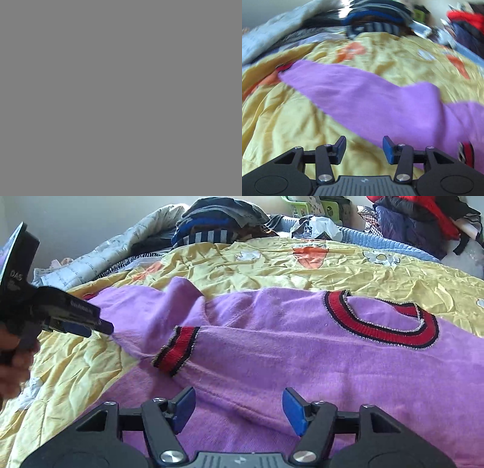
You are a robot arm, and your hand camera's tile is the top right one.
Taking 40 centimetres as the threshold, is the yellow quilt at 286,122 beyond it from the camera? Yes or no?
No.
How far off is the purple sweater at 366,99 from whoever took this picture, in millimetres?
About 219 millimetres from the camera.
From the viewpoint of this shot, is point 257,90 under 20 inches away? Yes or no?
Yes.
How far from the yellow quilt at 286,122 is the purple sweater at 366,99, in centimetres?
It's about 13.5 centimetres.
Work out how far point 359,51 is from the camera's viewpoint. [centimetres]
The depth is 32.5 centimetres.
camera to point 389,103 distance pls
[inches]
It's 8.6 inches away.
